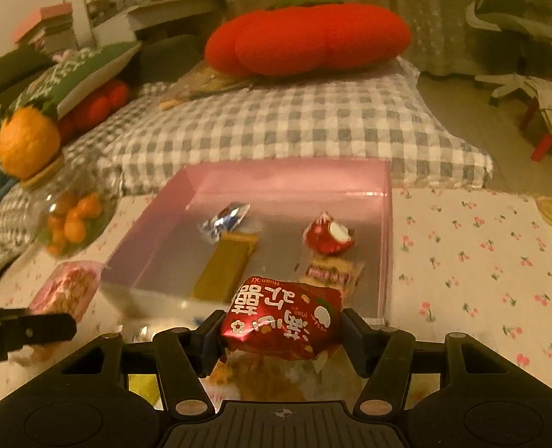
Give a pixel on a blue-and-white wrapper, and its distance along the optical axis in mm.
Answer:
[225, 217], 330 mm

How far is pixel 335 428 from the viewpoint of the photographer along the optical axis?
0.161ft

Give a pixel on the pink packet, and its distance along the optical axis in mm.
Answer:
(67, 291), 177 mm

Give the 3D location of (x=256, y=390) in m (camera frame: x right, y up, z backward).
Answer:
(-0.013, -0.105, -0.179)

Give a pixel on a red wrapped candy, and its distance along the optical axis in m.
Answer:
[328, 234], 0.249 m

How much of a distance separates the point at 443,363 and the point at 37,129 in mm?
465

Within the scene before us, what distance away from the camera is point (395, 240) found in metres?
0.286

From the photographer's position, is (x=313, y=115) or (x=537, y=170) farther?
(x=537, y=170)

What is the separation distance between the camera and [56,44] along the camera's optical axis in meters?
0.879

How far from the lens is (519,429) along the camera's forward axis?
0.037 m

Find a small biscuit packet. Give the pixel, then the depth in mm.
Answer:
(332, 272), 240 mm

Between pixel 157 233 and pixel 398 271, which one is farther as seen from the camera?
pixel 157 233

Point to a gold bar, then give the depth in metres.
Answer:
[227, 263], 0.288 metres

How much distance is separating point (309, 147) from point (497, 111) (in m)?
1.426

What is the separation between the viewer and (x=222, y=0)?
1.681 m

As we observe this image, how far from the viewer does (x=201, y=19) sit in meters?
1.708

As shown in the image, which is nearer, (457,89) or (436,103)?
(436,103)

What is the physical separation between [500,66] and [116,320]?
6.957 ft

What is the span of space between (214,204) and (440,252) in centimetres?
26.7

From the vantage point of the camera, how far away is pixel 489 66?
4.673 feet

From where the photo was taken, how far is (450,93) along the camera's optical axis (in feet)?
4.714

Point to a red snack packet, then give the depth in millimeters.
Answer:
(284, 318), 117 millimeters

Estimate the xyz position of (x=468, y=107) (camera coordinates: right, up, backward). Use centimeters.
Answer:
(95.2, 59.9, -128.0)
